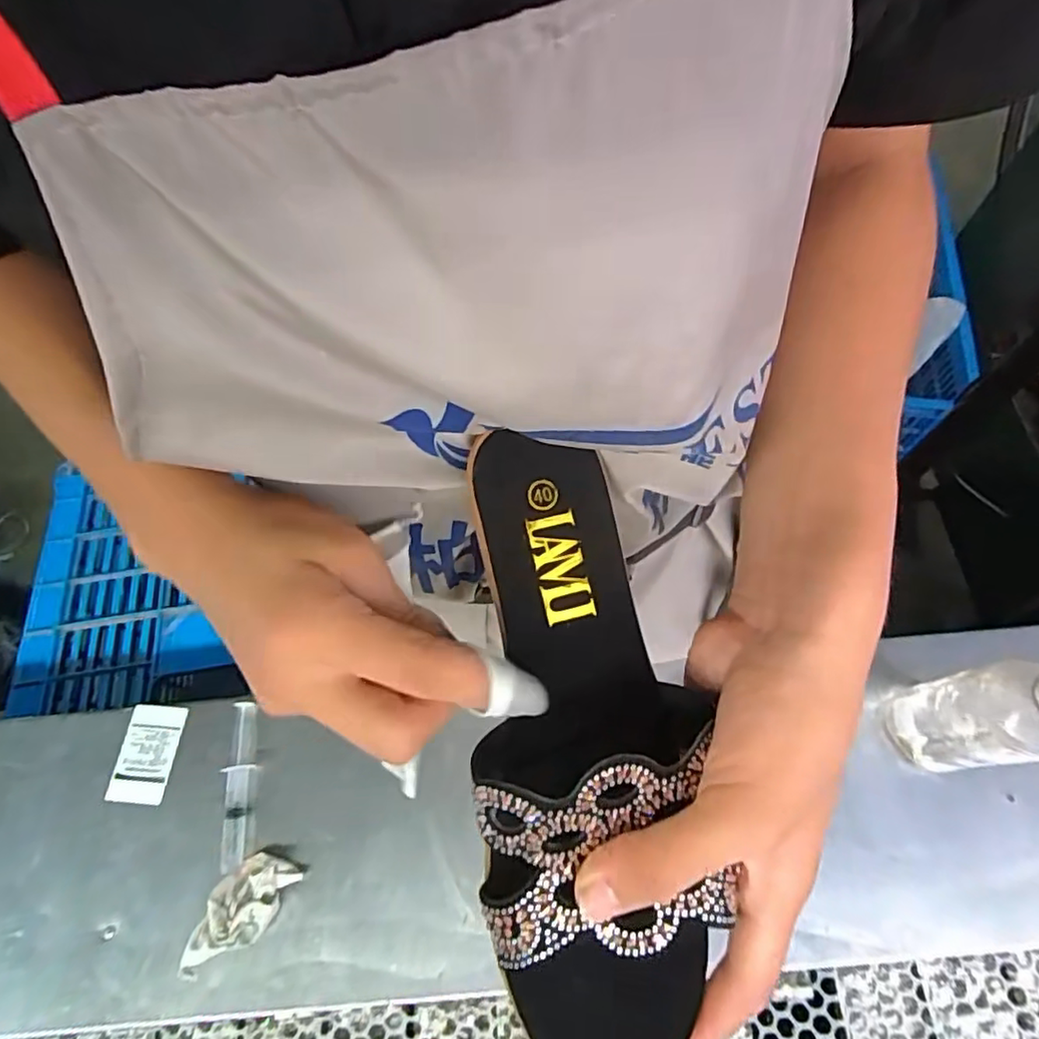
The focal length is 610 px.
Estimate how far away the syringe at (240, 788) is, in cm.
51.9
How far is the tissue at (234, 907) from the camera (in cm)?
47.8
